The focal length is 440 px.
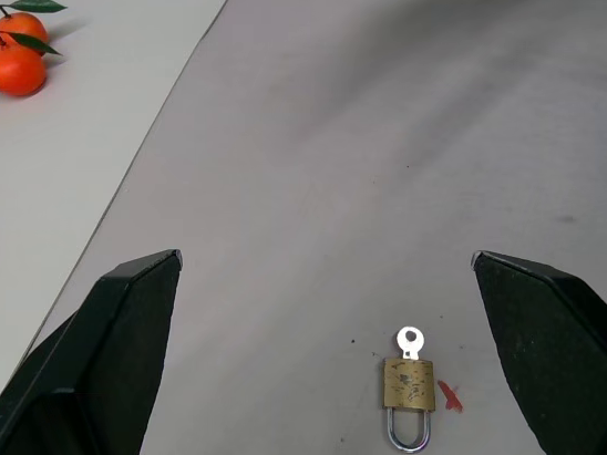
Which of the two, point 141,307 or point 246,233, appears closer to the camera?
point 141,307

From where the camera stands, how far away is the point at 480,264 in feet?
0.330

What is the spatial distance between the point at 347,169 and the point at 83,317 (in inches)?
8.55

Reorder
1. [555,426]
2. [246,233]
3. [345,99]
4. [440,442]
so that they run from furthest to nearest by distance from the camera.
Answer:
1. [345,99]
2. [246,233]
3. [440,442]
4. [555,426]

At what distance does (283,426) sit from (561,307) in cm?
15.0

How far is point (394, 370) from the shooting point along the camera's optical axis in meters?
0.193

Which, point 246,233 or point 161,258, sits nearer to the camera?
point 161,258

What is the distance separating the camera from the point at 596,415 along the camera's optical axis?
0.065 m

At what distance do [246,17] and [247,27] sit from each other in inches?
0.59

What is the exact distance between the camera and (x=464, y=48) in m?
0.324

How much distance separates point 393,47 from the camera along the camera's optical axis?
1.079 ft

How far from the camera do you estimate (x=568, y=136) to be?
0.904 ft

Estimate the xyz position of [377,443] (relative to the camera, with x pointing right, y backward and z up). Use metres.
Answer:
(0.032, -0.185, -0.093)

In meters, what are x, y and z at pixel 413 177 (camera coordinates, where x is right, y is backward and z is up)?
(0.066, -0.264, 0.030)

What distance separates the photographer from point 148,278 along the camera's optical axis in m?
0.082

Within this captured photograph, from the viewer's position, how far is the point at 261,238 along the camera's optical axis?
0.807 feet

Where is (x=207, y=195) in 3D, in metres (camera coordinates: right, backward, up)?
(-0.059, -0.268, 0.020)

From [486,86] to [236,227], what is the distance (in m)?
0.197

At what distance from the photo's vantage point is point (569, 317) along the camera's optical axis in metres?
0.070

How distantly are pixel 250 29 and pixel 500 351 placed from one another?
0.344 m

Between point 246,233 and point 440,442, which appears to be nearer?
point 440,442

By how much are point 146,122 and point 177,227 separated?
10.4 centimetres

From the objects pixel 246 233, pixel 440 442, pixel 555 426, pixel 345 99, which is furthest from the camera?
pixel 345 99
